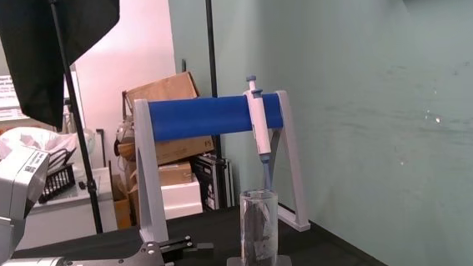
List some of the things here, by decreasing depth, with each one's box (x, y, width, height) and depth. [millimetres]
- cardboard box: [114, 198, 18, 31], 2021 mm
- cardboard box: [159, 161, 33, 25], 1782 mm
- cardboard box: [126, 72, 88, 93], 1750 mm
- white box: [161, 175, 42, 44], 1724 mm
- black basket: [38, 163, 37, 40], 1189 mm

